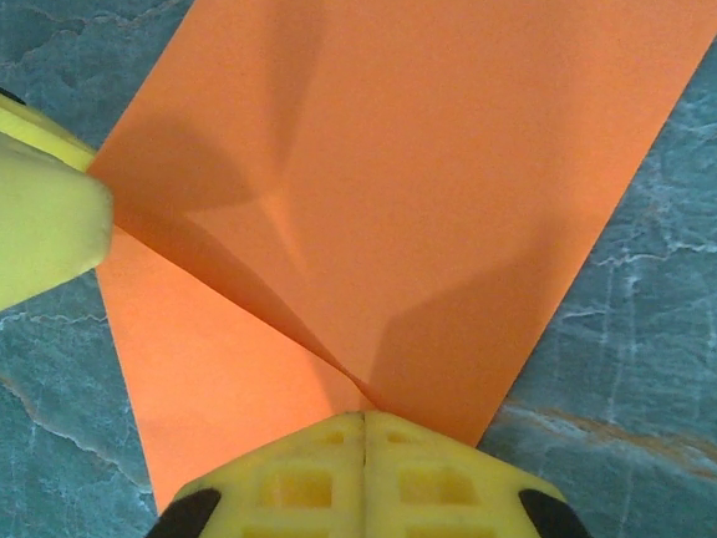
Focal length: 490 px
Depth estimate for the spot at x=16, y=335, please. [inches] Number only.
5.5
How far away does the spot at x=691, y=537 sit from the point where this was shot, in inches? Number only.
3.0
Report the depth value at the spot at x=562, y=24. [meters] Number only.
0.082
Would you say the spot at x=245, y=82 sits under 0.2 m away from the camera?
Yep
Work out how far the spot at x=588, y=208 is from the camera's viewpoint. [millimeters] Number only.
81
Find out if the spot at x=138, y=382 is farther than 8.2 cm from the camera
Yep
